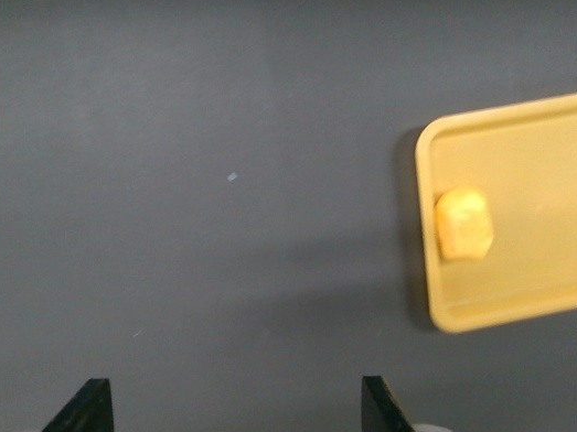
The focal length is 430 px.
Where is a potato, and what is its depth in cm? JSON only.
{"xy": [463, 225], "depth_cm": 48.1}
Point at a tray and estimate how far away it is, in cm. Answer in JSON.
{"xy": [549, 195], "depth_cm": 52.5}
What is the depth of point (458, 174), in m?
0.51
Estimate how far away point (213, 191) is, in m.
0.49
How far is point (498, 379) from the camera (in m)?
0.58
